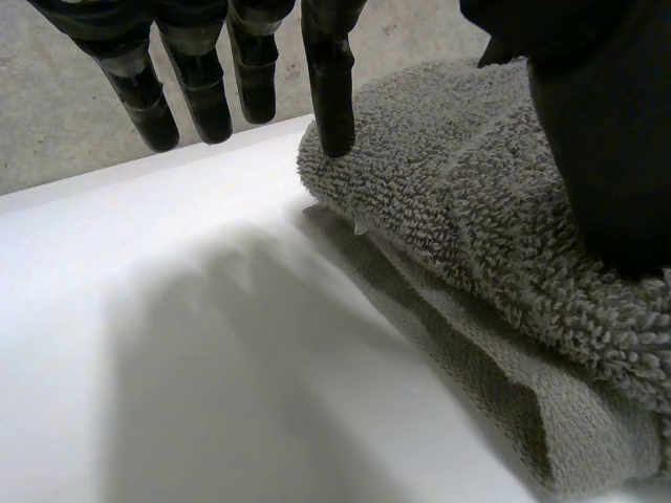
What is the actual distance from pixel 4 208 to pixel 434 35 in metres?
0.75

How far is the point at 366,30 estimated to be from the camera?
70.4cm

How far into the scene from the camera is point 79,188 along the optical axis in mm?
481

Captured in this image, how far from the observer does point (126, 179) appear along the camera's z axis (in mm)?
487

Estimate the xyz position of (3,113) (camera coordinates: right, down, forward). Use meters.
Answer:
(-0.392, -0.167, 0.481)

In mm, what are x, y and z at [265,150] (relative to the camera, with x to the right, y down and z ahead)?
(-91, -134, 527)

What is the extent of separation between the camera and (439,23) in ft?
2.57

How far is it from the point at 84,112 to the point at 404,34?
1.795 feet

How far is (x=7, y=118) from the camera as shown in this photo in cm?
48.5

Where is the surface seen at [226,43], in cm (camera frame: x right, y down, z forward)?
(-15.8, -30.5, 58.9)

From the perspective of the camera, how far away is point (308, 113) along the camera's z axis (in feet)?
2.27

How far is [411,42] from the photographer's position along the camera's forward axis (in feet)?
2.50

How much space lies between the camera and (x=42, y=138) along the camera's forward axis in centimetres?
50.8

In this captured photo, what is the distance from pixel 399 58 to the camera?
0.76m
